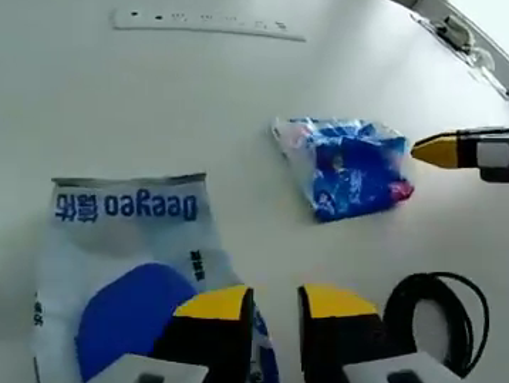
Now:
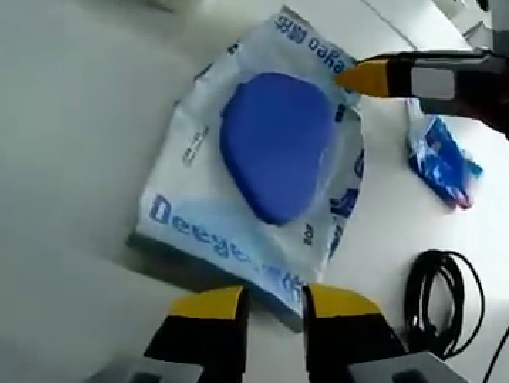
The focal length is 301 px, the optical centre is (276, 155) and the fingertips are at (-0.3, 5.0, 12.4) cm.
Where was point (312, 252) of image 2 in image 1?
out of view
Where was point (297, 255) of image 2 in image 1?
out of view
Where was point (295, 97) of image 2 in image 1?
[138, 294]
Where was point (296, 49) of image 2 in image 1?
[98, 228]
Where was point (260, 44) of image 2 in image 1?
[61, 265]
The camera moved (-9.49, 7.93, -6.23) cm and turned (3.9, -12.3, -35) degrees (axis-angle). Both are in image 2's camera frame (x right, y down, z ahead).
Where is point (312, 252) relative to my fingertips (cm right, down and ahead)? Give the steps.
In image 1: out of view, so can't triangulate
Estimated depth ≈ 16.3 cm
Right of the camera ≈ 2.0 cm
Down from the camera ≈ 5.5 cm
Offset = (right, down, depth) − fingertips = (2.0, 5.5, 16.3) − (-0.3, 5.0, 12.4) = (2.3, 0.5, 3.9) cm
Between the fingers? no
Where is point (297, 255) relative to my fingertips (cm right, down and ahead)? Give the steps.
In image 1: out of view, so can't triangulate
Estimated depth ≈ 15.9 cm
Right of the camera ≈ 1.2 cm
Down from the camera ≈ 5.5 cm
Offset = (right, down, depth) − fingertips = (1.2, 5.5, 15.9) − (-0.3, 5.0, 12.4) = (1.5, 0.5, 3.5) cm
Between the fingers? no
